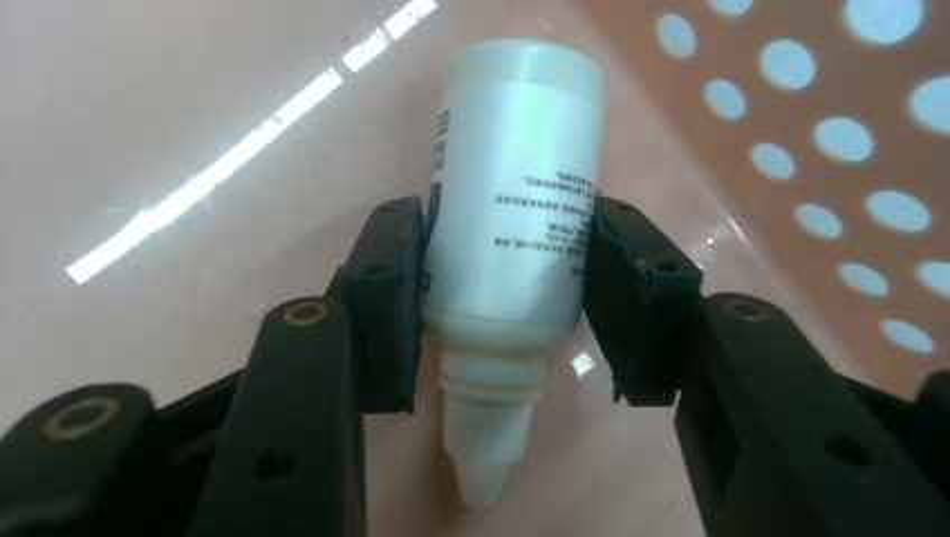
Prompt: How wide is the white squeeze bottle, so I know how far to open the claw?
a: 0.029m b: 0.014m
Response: a

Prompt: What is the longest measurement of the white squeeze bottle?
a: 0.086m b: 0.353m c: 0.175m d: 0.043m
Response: a

